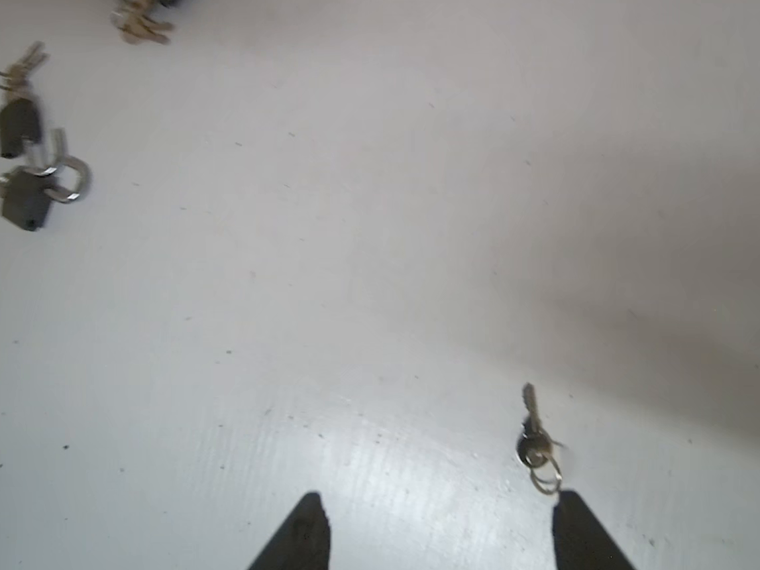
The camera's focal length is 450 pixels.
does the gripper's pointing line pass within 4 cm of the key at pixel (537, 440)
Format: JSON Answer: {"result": false}
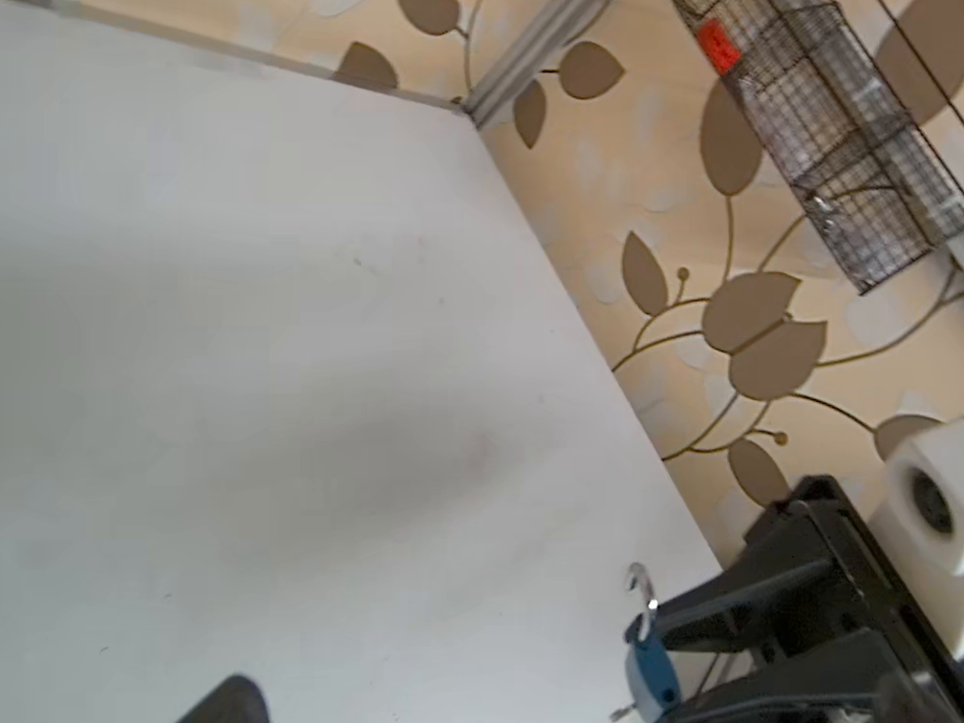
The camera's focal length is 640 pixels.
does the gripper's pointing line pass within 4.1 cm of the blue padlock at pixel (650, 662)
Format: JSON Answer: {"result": false}
